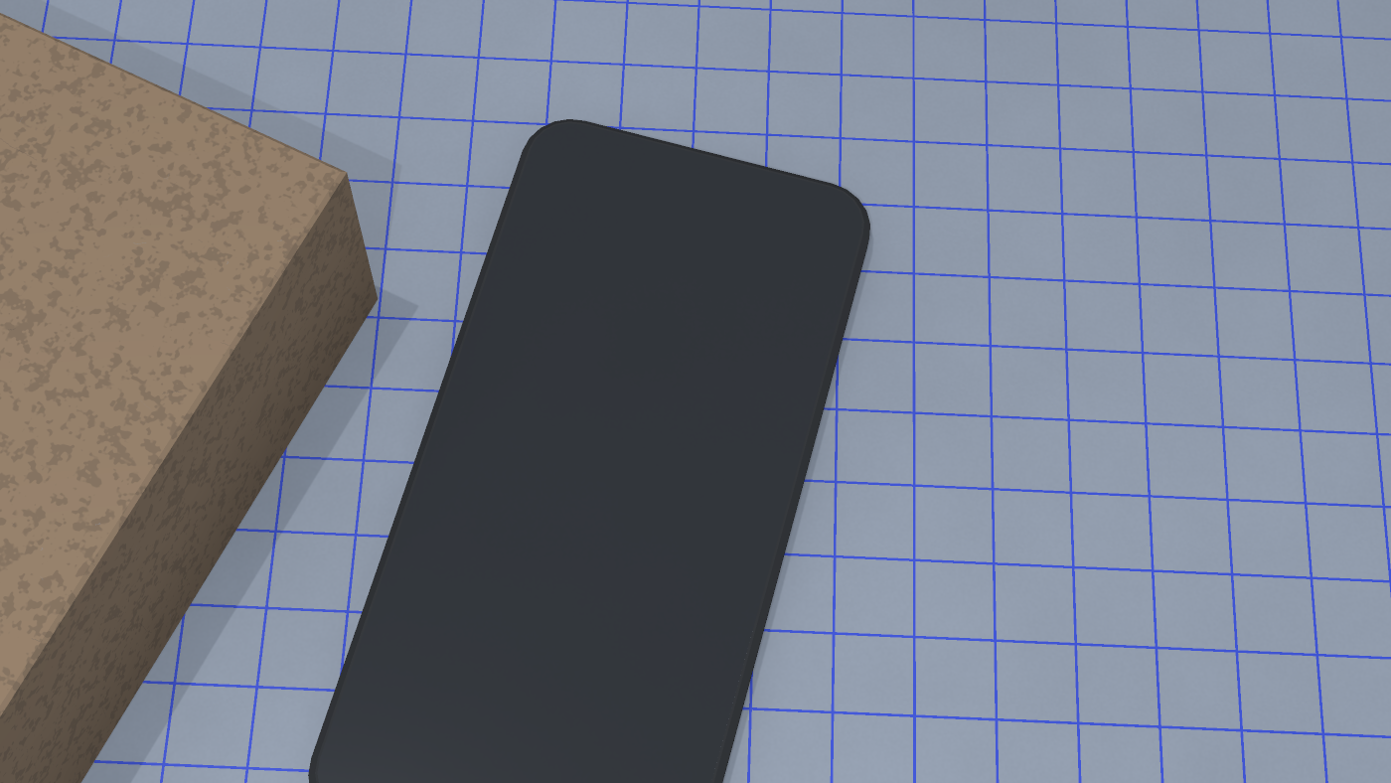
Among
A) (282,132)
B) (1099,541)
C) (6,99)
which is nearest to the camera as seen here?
(6,99)

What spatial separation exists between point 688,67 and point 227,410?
5.57 inches

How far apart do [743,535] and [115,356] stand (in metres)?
0.128

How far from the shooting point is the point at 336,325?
450mm

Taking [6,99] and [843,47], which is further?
[843,47]

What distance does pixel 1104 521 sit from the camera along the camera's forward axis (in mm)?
454

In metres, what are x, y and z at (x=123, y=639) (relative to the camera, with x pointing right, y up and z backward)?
(-0.108, -0.047, -0.413)

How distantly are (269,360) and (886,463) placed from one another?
129mm

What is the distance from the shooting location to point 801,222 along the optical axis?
47.0 centimetres

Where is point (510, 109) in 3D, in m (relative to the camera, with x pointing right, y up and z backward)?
(-0.041, 0.063, -0.488)

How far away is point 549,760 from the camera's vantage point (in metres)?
0.423

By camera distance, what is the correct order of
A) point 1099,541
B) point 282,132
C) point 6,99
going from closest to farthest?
point 6,99 → point 1099,541 → point 282,132

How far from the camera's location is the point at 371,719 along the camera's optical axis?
425mm

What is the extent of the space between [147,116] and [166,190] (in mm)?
17

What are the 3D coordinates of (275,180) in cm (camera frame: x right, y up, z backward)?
(-7.9, 4.0, -41.4)

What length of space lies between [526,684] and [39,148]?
13.8cm

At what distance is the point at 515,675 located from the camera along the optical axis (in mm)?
429

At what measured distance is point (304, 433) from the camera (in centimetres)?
45.6

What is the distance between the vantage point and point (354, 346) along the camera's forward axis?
46.4cm

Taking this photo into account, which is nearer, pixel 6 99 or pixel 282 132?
pixel 6 99

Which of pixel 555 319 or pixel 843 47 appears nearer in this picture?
pixel 555 319

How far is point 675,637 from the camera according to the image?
1.420 ft

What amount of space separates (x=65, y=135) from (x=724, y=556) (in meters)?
0.152
